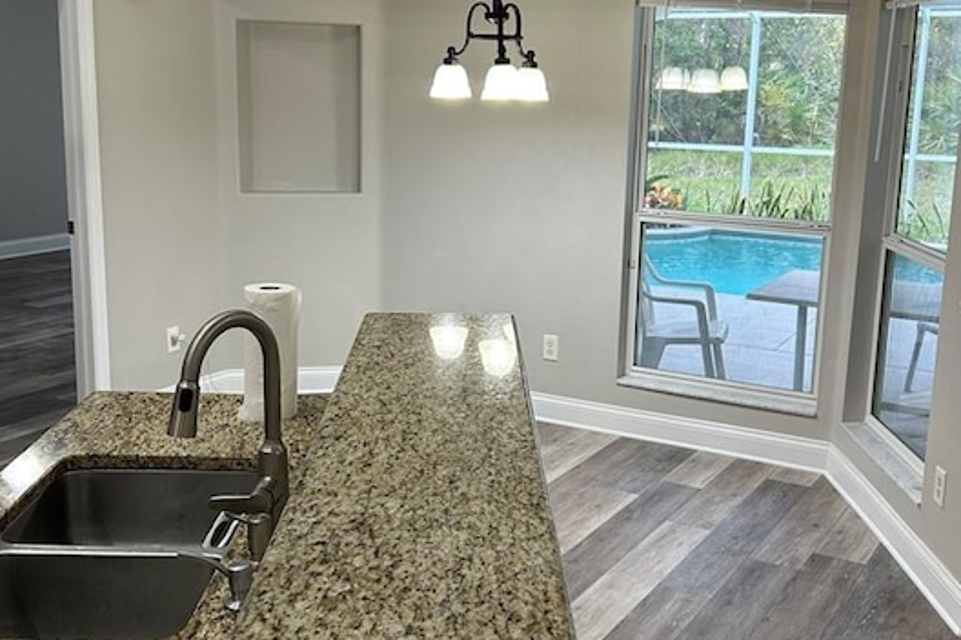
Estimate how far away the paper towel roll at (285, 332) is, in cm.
222.7
